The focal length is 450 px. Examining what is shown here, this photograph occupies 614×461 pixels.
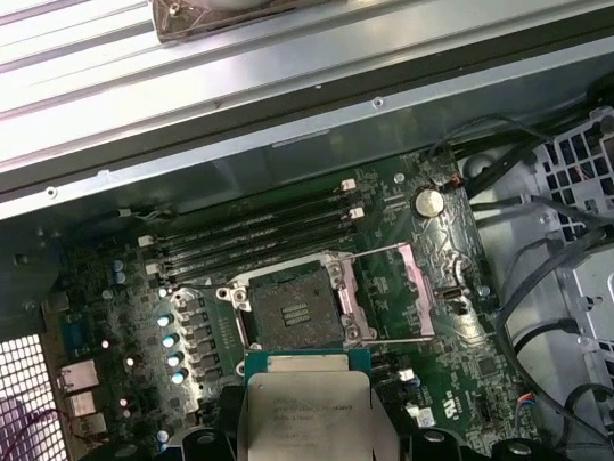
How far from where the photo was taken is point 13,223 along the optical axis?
0.225m

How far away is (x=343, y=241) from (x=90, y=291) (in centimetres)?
18.7

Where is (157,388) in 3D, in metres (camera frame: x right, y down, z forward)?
(-0.106, 0.113, 0.316)

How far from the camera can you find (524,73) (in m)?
0.188

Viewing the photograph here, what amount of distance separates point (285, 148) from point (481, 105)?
0.117 m

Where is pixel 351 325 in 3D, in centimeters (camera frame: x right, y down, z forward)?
(3.1, 6.6, 31.8)

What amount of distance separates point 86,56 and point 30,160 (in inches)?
3.74

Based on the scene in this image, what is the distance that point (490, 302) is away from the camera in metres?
0.328

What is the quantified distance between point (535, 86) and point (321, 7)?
0.615 feet

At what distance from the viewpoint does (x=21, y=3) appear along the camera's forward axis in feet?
1.172

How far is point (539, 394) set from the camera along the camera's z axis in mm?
316

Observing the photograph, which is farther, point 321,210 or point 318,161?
point 321,210

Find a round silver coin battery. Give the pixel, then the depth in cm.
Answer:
(430, 200), 32.9 cm

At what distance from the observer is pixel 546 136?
1.071ft

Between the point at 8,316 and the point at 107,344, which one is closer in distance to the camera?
the point at 8,316

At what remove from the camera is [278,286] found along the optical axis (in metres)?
0.322

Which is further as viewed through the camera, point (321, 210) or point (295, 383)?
point (321, 210)

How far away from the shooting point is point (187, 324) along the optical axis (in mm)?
319

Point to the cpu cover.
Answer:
(417, 292)
